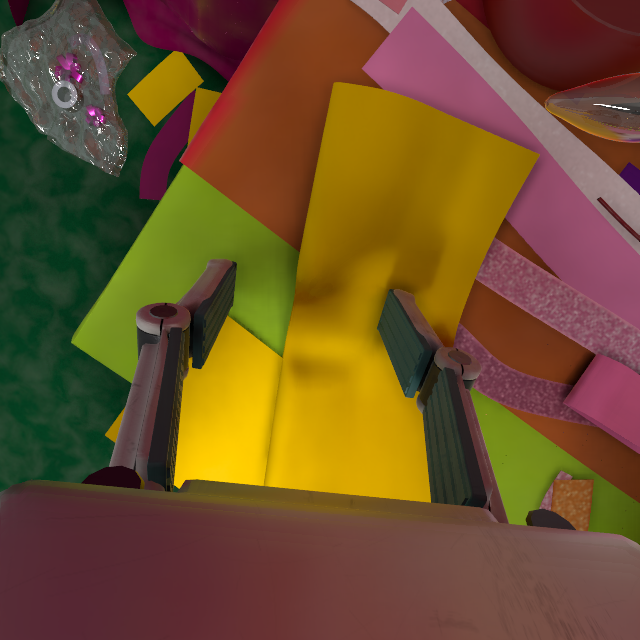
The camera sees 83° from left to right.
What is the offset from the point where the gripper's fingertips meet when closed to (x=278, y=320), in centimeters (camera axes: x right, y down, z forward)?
(-1.9, 0.5, 3.1)

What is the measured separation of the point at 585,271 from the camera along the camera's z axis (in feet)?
0.64

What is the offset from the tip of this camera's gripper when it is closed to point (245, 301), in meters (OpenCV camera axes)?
(-0.038, -0.006, 0.031)

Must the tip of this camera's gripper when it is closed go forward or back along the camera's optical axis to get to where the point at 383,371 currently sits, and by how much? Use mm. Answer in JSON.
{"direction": "forward", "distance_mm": 28}

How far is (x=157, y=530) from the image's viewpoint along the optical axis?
44 millimetres

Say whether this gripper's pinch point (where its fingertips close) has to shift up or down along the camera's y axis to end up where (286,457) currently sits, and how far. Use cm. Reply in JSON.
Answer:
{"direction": "down", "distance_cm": 7.4}

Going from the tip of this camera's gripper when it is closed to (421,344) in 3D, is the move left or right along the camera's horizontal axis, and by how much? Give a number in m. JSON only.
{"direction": "right", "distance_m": 0.044}

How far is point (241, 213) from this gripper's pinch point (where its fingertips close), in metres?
0.07

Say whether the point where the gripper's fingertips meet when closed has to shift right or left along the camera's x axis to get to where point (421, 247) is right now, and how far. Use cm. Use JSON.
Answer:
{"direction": "right", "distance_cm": 5.8}

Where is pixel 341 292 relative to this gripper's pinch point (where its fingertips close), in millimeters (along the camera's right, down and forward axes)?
(15, -10, 12)

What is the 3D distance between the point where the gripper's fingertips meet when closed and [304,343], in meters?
0.02

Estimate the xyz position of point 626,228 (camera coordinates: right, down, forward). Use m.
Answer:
(0.162, -0.048, 0.190)

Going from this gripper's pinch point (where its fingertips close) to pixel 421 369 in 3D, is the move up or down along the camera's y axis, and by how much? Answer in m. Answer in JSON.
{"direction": "down", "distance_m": 0.024}

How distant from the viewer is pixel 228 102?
7.38 inches

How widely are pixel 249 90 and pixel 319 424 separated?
0.586ft

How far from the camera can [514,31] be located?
0.548 feet

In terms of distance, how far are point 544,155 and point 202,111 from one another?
580mm

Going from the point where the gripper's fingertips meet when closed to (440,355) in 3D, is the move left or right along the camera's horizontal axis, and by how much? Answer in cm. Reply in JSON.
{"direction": "right", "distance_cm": 4.9}

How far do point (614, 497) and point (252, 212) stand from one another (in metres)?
0.27

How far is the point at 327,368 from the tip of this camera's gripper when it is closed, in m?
0.04
